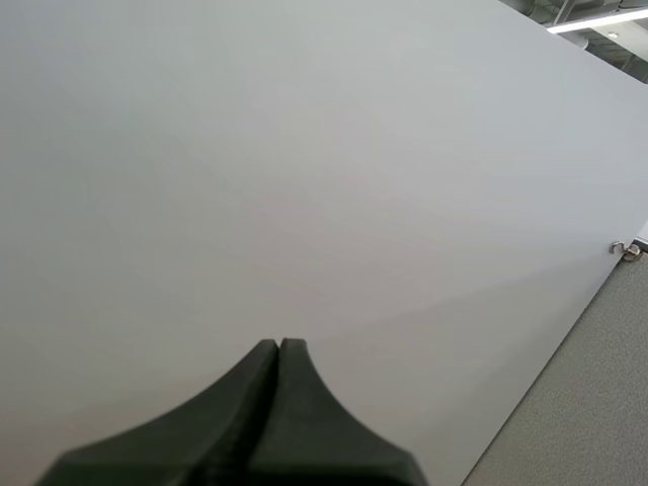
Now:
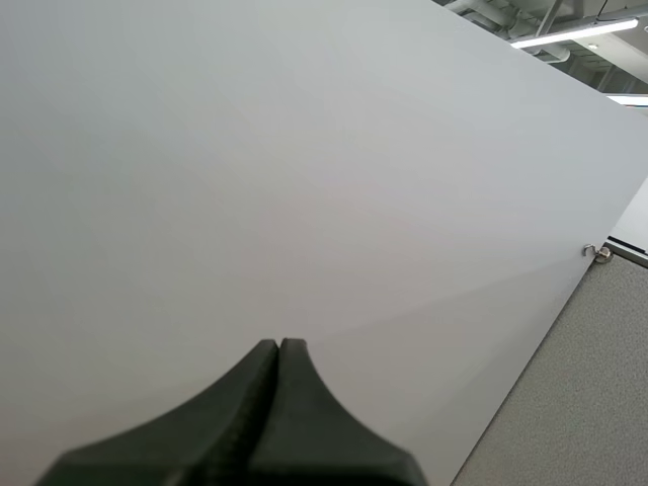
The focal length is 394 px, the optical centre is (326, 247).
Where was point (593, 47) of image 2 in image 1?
[613, 35]
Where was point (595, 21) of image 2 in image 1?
[617, 9]
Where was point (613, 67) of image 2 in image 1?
[632, 56]
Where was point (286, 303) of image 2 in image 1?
[302, 296]
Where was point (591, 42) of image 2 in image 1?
[611, 30]
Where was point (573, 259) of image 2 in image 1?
[599, 256]
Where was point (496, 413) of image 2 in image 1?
[513, 412]
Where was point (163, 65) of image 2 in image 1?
[180, 45]
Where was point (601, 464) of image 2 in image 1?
[626, 469]
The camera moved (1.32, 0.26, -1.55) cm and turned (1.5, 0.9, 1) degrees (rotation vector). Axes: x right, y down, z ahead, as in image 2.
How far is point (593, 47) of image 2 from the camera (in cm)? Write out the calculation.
In image 1: (613, 35)
Lens distortion: small
With the camera's turn undone = (613, 35) rotated by (-1.5, -0.9, -1) degrees = (596, 46)
Parallax in x = 596 − 593 = 3 px, too small to triangulate
Depth by eye ≈ 344.5 cm
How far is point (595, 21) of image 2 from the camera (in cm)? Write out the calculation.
In image 1: (617, 9)
Lens distortion: small
With the camera's turn undone = (617, 9) rotated by (-1.5, -0.9, -1) degrees = (599, 21)
Parallax in x = 599 − 595 = 4 px, too small to triangulate
Depth by eye ≈ 304.1 cm
